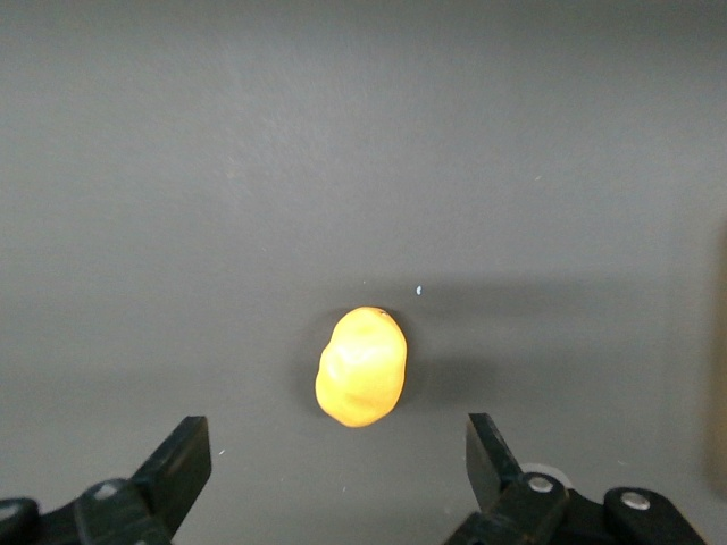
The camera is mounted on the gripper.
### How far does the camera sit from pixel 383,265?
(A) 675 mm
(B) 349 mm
B

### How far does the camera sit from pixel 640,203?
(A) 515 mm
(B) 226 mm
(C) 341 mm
C

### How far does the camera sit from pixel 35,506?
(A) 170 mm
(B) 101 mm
B

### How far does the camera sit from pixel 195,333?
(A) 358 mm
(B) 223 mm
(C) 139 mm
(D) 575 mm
A

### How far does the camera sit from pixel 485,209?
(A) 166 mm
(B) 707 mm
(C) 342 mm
C

